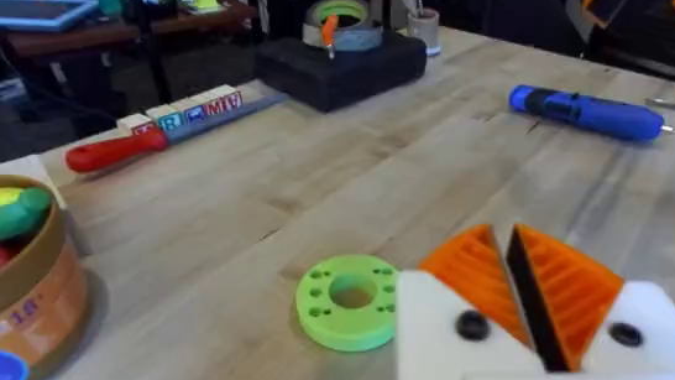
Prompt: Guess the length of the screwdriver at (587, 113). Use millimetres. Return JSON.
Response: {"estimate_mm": 206}

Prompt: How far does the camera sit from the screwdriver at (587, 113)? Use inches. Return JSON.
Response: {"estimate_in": 24.3}

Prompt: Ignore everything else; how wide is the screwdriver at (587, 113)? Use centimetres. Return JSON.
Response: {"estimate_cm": 4.7}

